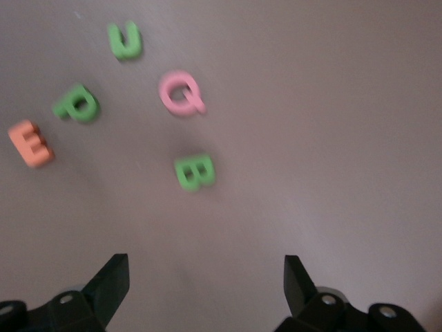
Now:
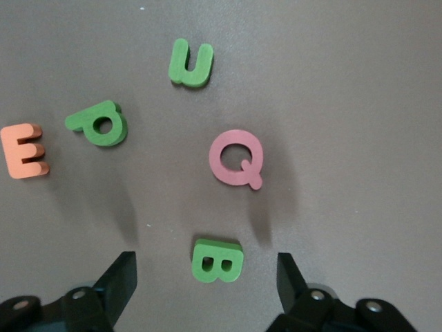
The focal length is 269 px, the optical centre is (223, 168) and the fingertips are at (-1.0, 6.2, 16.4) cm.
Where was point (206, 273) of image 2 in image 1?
[191, 183]
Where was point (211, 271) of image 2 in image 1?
[194, 180]
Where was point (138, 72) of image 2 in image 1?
[91, 60]
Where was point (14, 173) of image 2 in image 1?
[29, 163]
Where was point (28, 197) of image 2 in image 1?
[46, 181]
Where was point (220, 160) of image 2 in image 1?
[171, 100]
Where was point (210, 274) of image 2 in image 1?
[194, 183]
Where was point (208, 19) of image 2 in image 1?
[126, 8]
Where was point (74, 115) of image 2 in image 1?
[57, 103]
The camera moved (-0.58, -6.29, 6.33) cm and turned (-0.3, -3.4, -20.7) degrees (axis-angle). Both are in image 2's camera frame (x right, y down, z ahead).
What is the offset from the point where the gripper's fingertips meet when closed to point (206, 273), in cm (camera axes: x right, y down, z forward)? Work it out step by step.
Match in image 1: (191, 183)
Lens distortion: small
With the camera's turn undone = (191, 183) rotated by (0.3, 3.4, 20.7) degrees = (204, 172)
Parallax in y = 172 - 273 = -101 px
Pixels from centre = 172 - 168 = 4 px
Depth = (focal length × move down - pixels from centre × move ahead) / parallax = (269 × (-6.29) - 4 × 6.33) / (-101) = (-1692.01 - 25.32) / (-101) = -1717.33 / (-101) = 17.0 cm
Right of the camera = (x - centre x) × depth / focal length = (206 - 223) × 17.0 / 269 = -1.1 cm
Down from the camera = (y - centre y) × depth / focal length = (273 - 168) × 17.0 / 269 = 6.6 cm
Offset = (right, down, depth) - fingertips = (-1.1, 6.6, 17.0) - (-1.0, 6.2, 16.4) = (-0.1, 0.4, 0.6) cm
Between the fingers? maybe
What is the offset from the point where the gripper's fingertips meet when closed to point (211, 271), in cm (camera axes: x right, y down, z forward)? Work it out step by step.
Match in image 1: (194, 180)
Lens distortion: small
With the camera's turn undone = (194, 180) rotated by (0.3, 3.4, 20.7) degrees = (208, 170)
Parallax in y = 170 - 271 = -101 px
Pixels from centre = 170 - 168 = 2 px
Depth = (focal length × move down - pixels from centre × move ahead) / parallax = (269 × (-6.29) - 2 × 6.33) / (-101) = (-1692.01 - 12.66) / (-101) = -1704.67 / (-101) = 16.9 cm
Right of the camera = (x - centre x) × depth / focal length = (211 - 223) × 16.9 / 269 = -0.8 cm
Down from the camera = (y - centre y) × depth / focal length = (271 - 168) × 16.9 / 269 = 6.5 cm
Offset = (right, down, depth) - fingertips = (-0.8, 6.5, 16.9) - (-1.0, 6.2, 16.4) = (0.2, 0.3, 0.5) cm
Between the fingers? yes
